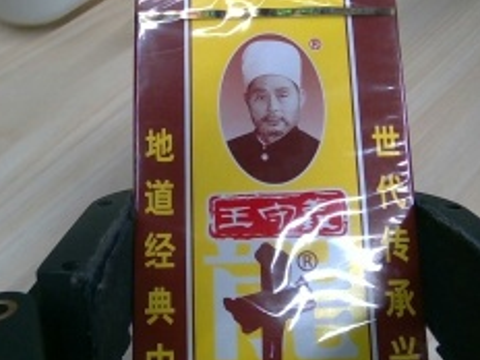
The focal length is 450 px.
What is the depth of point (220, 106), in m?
0.084
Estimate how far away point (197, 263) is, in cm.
8.0
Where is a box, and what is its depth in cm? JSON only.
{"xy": [280, 352], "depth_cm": 7.8}
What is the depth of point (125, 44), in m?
0.189
